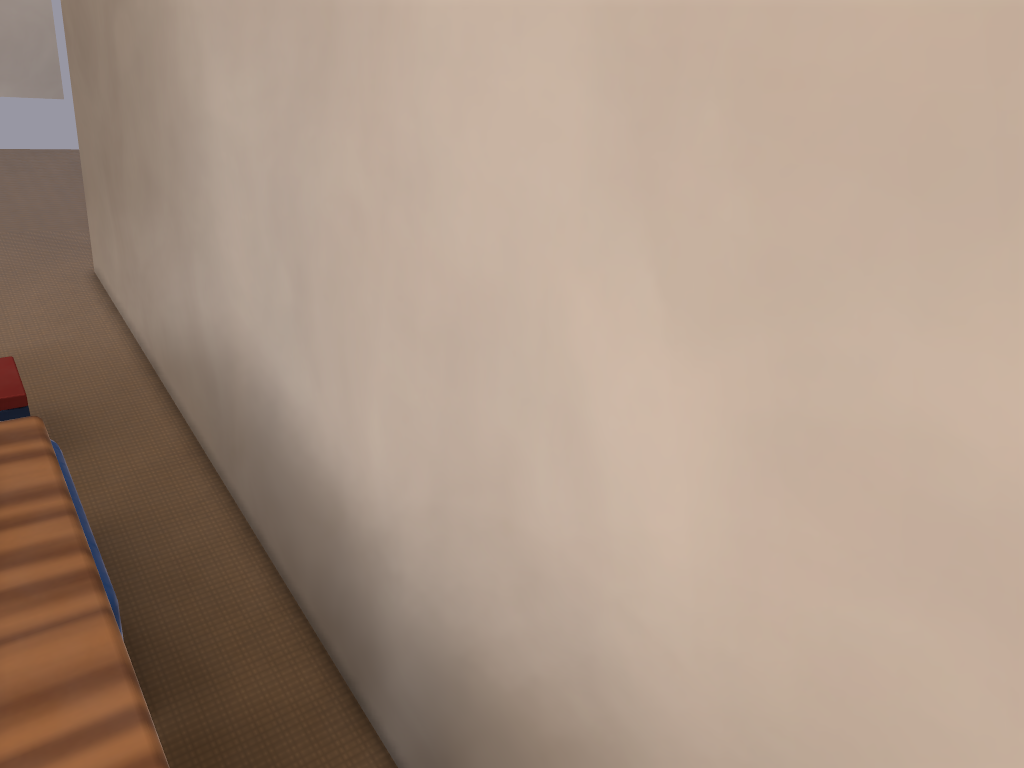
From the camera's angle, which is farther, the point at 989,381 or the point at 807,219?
the point at 807,219

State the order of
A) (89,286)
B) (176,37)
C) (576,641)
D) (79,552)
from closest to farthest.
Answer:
1. (79,552)
2. (576,641)
3. (176,37)
4. (89,286)

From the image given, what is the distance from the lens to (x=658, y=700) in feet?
1.852

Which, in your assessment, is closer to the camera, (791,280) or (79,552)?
(791,280)

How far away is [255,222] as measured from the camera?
3.466 ft

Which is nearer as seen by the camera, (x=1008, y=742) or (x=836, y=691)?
(x=1008, y=742)

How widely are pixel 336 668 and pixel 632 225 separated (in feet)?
3.045

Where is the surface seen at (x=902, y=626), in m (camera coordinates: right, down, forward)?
(0.215, 0.134, 0.397)

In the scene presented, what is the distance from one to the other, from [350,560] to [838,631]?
727mm

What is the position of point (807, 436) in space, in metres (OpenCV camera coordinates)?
(0.172, 0.031, 0.421)

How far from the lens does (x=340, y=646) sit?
43.75 inches

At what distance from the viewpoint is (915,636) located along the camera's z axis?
39.2cm

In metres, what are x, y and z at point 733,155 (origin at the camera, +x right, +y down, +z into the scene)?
(0.130, -0.134, 0.424)

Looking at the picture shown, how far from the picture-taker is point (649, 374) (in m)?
0.508

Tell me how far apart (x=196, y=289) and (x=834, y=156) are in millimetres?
1252

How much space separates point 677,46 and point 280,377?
82.1 cm

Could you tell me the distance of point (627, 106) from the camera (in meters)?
0.479

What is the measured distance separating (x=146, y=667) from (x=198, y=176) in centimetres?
79.4

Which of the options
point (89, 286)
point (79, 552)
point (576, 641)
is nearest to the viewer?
point (79, 552)

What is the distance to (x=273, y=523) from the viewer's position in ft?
4.140

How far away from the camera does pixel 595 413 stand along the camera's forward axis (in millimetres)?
559

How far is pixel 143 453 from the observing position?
1.513 metres

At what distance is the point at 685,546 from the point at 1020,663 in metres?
0.204
